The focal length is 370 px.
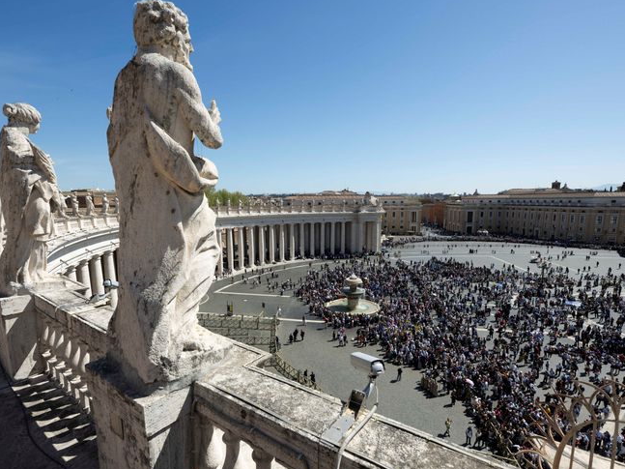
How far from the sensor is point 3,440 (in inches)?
188

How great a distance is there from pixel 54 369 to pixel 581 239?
94419mm

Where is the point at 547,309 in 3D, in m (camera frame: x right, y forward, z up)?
(18.27, 28.27, -5.88)

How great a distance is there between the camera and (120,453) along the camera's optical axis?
362cm

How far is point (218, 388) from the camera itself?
3283 mm

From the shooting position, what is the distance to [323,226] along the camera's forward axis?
198 feet

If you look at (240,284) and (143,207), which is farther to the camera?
(240,284)

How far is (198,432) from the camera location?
141 inches

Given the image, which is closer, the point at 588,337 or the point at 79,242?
the point at 79,242

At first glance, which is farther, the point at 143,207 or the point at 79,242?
the point at 79,242

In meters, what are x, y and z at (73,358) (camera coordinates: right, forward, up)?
(-3.45, 5.45, -1.79)

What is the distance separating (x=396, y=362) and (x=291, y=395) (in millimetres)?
19071

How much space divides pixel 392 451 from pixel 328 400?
2.45 ft

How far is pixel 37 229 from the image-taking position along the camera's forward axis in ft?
20.3

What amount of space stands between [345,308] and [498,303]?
13.0 meters

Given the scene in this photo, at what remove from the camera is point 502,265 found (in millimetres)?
48700

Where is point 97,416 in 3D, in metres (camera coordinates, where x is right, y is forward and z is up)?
(-2.25, 3.93, -1.91)

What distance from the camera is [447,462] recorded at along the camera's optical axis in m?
2.49

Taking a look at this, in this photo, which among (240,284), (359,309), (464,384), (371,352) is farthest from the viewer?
(240,284)

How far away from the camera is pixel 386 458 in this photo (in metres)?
2.47

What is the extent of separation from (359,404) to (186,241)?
6.59 feet

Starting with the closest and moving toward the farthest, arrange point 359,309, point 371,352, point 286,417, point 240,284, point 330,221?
point 286,417 < point 371,352 < point 359,309 < point 240,284 < point 330,221

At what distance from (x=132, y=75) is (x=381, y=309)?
92.3 feet
